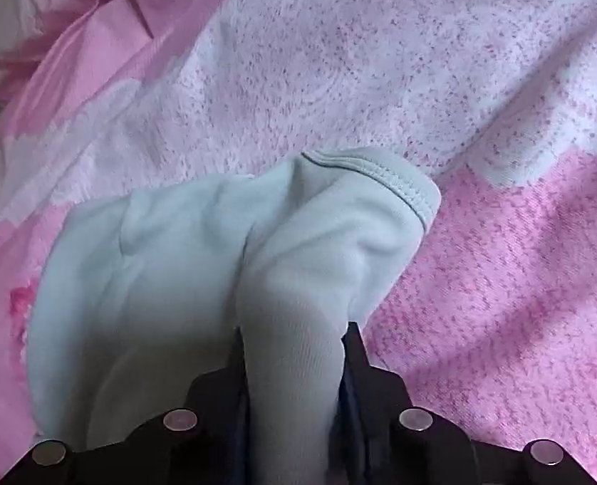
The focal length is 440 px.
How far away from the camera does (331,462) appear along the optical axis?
0.089 m

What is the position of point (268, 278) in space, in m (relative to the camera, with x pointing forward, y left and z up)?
(0.103, 0.007, -0.008)

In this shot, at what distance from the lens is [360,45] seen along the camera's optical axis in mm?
156

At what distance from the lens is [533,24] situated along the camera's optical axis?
11.5cm

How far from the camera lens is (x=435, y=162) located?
0.425 feet

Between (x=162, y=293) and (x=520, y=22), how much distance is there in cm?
15.4

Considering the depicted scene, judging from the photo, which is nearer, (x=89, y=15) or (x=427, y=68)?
(x=427, y=68)

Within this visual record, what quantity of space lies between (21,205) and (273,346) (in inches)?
13.43

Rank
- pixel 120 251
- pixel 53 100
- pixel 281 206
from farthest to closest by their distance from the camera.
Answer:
pixel 53 100, pixel 120 251, pixel 281 206

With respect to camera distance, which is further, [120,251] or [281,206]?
[120,251]

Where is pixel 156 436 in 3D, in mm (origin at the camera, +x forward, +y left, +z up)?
(75, 27, -37)

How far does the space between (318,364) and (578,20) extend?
125 mm

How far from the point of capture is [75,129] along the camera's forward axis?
1.082 ft

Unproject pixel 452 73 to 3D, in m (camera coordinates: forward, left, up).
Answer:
(0.134, -0.052, 0.056)

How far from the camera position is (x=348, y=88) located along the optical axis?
0.166 m

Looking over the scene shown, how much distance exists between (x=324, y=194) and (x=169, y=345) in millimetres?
72

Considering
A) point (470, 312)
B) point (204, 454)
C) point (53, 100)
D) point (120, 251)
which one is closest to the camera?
point (204, 454)

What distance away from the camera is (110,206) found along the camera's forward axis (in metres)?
0.179

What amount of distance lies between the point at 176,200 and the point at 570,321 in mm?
138

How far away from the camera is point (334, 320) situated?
100 mm

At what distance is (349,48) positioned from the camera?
15.9 centimetres

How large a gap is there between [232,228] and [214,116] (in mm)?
79

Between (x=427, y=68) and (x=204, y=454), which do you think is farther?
(x=427, y=68)
